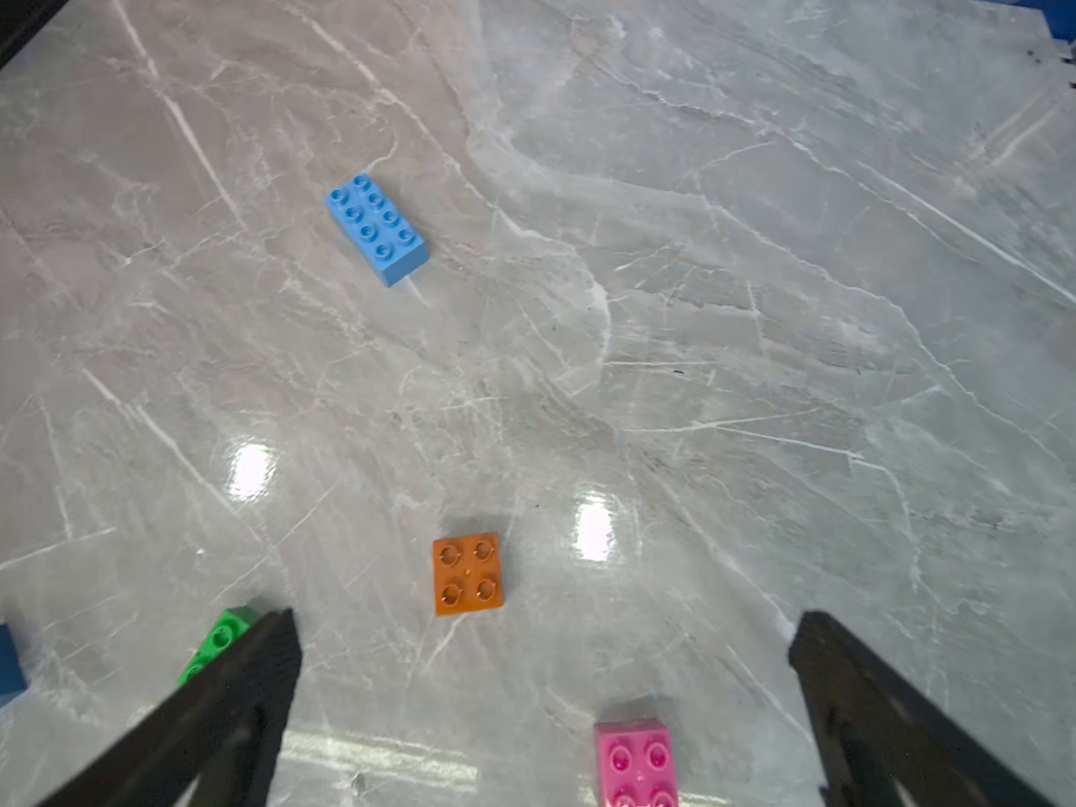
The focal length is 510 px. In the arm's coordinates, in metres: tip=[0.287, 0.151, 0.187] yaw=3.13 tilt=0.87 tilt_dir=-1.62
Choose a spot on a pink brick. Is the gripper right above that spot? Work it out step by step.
Pink brick: at (634, 746)
Where the gripper would land: (532, 604)
Gap right in the image ≈ 0.046 m
Gap up in the image ≈ -0.051 m
Image right, in the arm's axes = (cos(yaw), sin(yaw)) = (cos(3.13), sin(3.13)) = (-1.000, 0.012)
Image up, in the arm's axes = (-sin(yaw), cos(yaw)) = (-0.012, -1.000)
Move = gap right · image right + gap up · image up = 0.046 · (-1.000, 0.012) + (-0.051) · (-0.012, -1.000) = (-0.045, 0.052) m
New position = tip + move = (0.287, 0.151) + (-0.045, 0.052) = (0.242, 0.203) m
Distance to move = √((-0.045)² + 0.052²) = 0.069 m
Lined up (within 0.02 m)? 0.069 ≥ 0.02, so no
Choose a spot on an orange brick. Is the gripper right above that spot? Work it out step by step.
Orange brick: at (467, 559)
Where the gripper would land: (532, 604)
Gap right in the image ≈ -0.032 m
Gap up in the image ≈ 0.020 m
Image right, in the arm's axes = (cos(yaw), sin(yaw)) = (cos(3.13), sin(3.13)) = (-1.000, 0.012)
Image up, in the arm's axes = (-sin(yaw), cos(yaw)) = (-0.012, -1.000)
Move = gap right · image right + gap up · image up = -0.032 · (-1.000, 0.012) + 0.020 · (-0.012, -1.000) = (0.032, -0.020) m
New position = tip + move = (0.287, 0.151) + (0.032, -0.020) = (0.319, 0.131) m
Distance to move = √(0.032² + (-0.020)²) = 0.038 m
Lined up (within 0.02 m)? 0.038 ≥ 0.02, so no
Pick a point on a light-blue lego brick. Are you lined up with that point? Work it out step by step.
Light-blue lego brick: at (391, 245)
Where the gripper would land: (532, 604)
Gap right in the image ≈ -0.088 m
Gap up in the image ≈ 0.184 m
Image right, in the arm's axes = (cos(yaw), sin(yaw)) = (cos(3.13), sin(3.13)) = (-1.000, 0.012)
Image up, in the arm's axes = (-sin(yaw), cos(yaw)) = (-0.012, -1.000)
Move = gap right · image right + gap up · image up = -0.088 · (-1.000, 0.012) + 0.184 · (-0.012, -1.000) = (0.086, -0.185) m
New position = tip + move = (0.287, 0.151) + (0.086, -0.185) = (0.373, -0.034) m
Distance to move = √(0.086² + (-0.185)²) = 0.204 m
Lined up (within 0.02 m)? 0.204 ≥ 0.02, so no
